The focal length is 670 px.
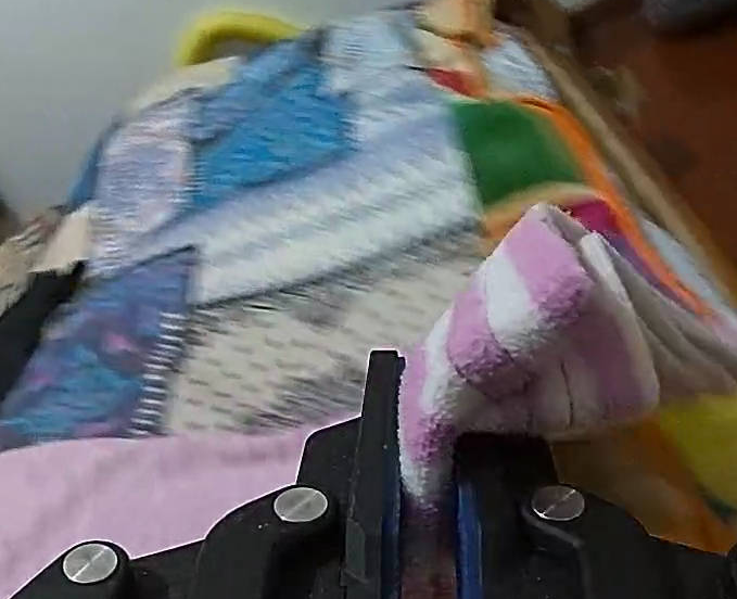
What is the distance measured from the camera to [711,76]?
4.049 ft

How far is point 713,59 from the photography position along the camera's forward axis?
4.163 ft

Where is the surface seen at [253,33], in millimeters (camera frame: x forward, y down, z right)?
(1650, -691, -311)

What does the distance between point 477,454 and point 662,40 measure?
1626 millimetres

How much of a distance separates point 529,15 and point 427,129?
0.608 metres

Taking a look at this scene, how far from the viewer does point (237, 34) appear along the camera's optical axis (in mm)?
1650

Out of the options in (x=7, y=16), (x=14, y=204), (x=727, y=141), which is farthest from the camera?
(x=14, y=204)

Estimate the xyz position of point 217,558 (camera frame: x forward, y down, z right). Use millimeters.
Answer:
(74, 31, -18)

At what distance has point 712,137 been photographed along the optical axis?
1125 millimetres

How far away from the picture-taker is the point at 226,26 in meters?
1.635

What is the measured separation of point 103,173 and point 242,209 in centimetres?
48.6

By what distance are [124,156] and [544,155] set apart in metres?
0.689

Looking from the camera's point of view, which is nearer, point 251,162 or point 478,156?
point 478,156

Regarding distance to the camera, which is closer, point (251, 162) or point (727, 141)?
point (251, 162)

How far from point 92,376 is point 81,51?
57.55 inches

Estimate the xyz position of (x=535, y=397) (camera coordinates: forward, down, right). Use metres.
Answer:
(0.092, 0.014, 0.023)

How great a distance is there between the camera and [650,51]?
4.663ft

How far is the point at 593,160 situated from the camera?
510mm

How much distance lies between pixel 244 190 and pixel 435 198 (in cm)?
21.1

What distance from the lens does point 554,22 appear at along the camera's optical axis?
4.845 ft

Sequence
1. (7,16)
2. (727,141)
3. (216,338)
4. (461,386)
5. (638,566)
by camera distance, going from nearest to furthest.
(638,566), (461,386), (216,338), (727,141), (7,16)

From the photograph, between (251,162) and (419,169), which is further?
(251,162)

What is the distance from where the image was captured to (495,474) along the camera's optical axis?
0.291 feet
